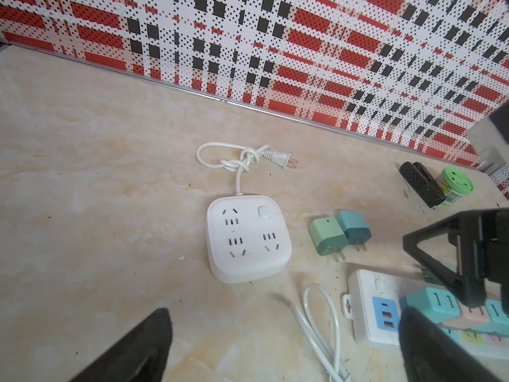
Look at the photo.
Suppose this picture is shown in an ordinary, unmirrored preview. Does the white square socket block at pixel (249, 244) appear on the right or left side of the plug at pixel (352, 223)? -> left
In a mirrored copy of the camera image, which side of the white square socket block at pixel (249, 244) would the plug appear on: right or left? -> left
